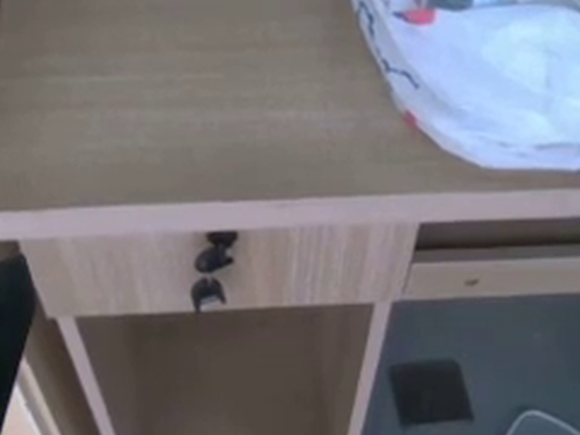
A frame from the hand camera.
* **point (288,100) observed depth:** 57.7 centimeters
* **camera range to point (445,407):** 112.7 centimeters
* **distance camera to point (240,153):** 54.1 centimeters
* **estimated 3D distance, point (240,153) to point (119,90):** 10.7 centimeters
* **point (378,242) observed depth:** 57.4 centimeters
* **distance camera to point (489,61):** 50.2 centimeters
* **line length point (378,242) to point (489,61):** 14.6 centimeters
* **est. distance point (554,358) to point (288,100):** 79.7 centimeters
